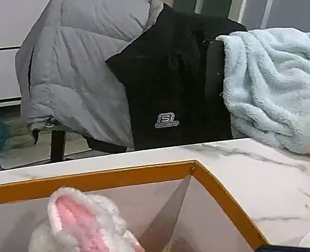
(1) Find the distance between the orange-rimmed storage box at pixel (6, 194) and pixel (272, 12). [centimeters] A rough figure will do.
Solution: 107 centimeters.
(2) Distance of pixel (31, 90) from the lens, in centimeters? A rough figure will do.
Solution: 78 centimeters.
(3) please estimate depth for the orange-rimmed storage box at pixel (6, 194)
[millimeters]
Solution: 211 millimeters.
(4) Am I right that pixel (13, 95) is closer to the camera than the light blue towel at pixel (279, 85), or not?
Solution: No.
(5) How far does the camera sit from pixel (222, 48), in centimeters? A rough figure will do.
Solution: 62 centimeters.
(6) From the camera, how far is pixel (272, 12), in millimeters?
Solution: 1070 millimeters.
